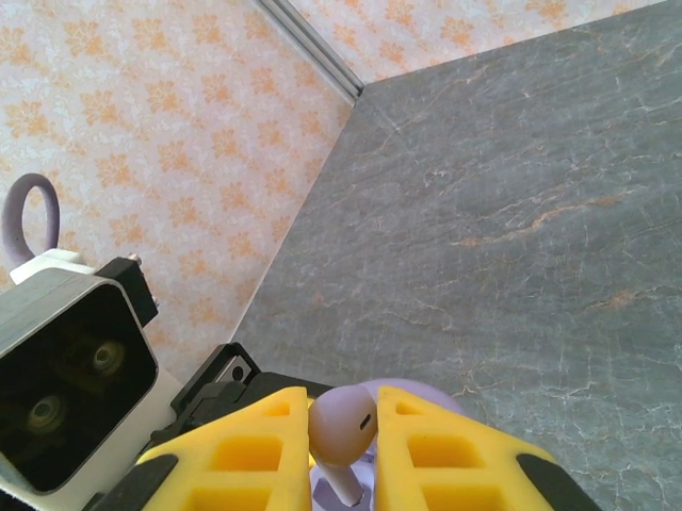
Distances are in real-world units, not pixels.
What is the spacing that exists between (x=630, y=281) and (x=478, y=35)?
441 millimetres

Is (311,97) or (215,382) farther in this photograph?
(311,97)

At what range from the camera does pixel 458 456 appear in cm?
7.1

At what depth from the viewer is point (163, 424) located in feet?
0.50

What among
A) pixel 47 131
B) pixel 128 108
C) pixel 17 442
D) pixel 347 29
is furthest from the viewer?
pixel 347 29

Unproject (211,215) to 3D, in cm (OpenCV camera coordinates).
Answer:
(-24.3, -6.6, 75.5)

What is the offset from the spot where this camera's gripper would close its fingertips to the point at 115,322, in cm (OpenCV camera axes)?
(-6.3, -1.6, 2.0)

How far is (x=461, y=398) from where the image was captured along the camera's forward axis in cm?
38.8

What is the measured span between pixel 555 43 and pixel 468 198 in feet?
0.77

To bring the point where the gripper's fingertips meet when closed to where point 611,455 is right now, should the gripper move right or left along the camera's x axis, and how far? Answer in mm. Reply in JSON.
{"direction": "right", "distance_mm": 189}

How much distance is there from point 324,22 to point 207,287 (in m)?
0.53

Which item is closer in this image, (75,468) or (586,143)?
(75,468)

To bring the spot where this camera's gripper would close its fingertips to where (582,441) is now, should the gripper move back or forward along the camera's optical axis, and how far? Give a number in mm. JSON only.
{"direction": "forward", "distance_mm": 215}

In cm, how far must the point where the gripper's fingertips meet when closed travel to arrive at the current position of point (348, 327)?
44.8

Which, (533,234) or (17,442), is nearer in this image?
(17,442)

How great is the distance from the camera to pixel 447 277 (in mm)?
467

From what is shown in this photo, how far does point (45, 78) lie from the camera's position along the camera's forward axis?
0.58 m

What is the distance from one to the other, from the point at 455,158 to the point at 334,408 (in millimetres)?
514

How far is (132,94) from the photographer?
65.1 centimetres

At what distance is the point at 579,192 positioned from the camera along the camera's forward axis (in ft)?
1.33

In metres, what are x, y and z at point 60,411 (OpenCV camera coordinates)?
(-0.071, 0.039, 0.102)

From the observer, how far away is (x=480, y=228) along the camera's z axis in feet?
1.53

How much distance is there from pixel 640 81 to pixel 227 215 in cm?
63.7

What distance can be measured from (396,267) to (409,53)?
0.41 metres

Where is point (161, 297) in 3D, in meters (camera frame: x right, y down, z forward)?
(-0.320, 0.079, 0.723)

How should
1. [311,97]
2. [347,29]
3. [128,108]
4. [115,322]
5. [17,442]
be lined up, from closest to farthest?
[17,442]
[115,322]
[128,108]
[347,29]
[311,97]

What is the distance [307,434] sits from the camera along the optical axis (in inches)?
2.76
